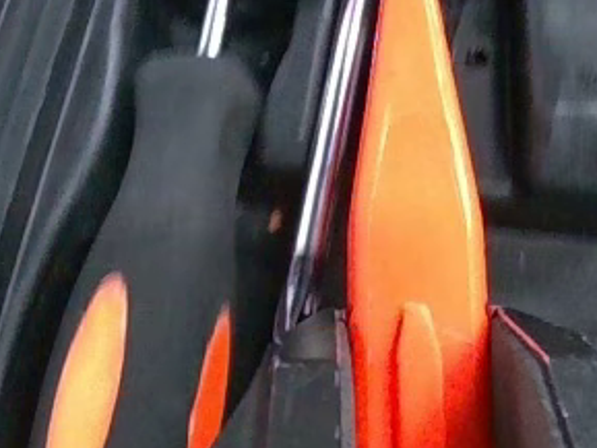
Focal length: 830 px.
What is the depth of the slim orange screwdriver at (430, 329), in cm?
9.0
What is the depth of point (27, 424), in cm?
10.6
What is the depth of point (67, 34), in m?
0.12
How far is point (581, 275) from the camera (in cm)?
12.0
